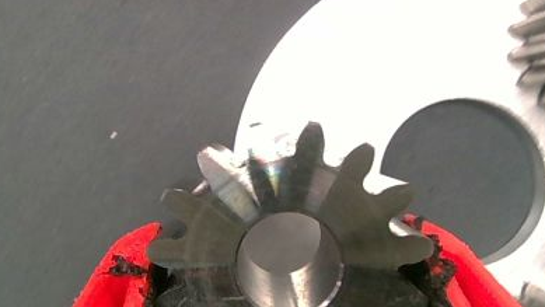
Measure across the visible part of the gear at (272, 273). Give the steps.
Physical span ~ 3.9 cm
Edge pixels: (159, 299), (426, 238)
Apparent span = sqrt((426 - 159)**2 + (299 - 238)**2) = 274 px
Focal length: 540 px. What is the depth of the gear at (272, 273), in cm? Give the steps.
Distance from the camera = focal length * physical span / apparent span = 540 * 3.9 / 274 = 7.7 cm
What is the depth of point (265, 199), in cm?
7.6
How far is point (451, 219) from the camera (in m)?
0.162
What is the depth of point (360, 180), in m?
0.077
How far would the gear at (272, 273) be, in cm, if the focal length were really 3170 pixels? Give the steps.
Distance from the camera = focal length * physical span / apparent span = 3170 * 3.9 / 274 = 45.1 cm
